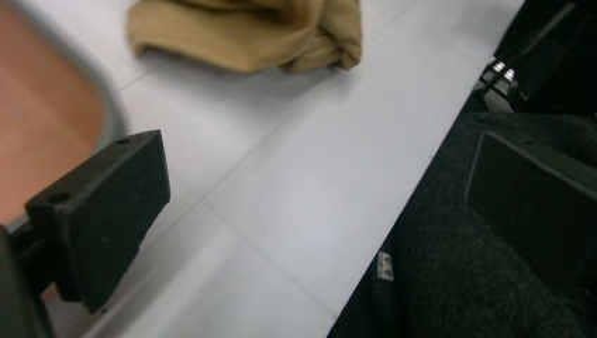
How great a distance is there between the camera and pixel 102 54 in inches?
8.32

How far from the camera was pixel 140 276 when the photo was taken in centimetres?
16.2

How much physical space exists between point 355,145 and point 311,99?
0.052 metres

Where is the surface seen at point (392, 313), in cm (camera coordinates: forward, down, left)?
(23.5, 11.1, -7.2)

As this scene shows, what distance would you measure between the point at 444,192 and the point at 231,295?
0.179 meters

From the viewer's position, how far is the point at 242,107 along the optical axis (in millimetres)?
226

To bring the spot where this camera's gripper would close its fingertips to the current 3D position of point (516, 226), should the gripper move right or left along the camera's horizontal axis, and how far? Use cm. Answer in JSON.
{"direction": "right", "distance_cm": 4.9}

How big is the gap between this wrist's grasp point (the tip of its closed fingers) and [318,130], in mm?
131

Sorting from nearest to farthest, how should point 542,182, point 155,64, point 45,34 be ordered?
point 542,182 → point 45,34 → point 155,64

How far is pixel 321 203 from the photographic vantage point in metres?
0.211

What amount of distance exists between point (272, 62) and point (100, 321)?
0.168 meters

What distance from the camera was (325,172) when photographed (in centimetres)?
22.2

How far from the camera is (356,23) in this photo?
0.226 m

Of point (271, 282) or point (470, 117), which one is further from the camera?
point (470, 117)

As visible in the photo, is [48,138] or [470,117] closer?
[48,138]

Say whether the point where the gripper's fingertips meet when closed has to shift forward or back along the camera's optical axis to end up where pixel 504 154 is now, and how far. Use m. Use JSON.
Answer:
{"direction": "back", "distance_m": 0.031}

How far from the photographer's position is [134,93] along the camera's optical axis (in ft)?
0.674

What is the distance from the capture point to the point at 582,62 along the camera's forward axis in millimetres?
374

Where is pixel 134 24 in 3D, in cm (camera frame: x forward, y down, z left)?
(21.7, -10.3, 11.7)

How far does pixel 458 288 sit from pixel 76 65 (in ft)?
0.807

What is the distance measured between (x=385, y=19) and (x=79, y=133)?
0.297m

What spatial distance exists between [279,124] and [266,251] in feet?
0.306

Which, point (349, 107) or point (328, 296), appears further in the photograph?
point (349, 107)

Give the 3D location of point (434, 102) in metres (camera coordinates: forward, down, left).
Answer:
(0.288, -0.063, -0.128)

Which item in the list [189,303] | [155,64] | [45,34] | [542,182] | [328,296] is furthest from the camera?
[155,64]

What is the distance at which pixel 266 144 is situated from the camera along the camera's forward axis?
0.218 metres

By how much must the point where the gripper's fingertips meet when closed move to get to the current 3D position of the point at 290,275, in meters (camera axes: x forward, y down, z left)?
(0.077, 0.069, 0.009)
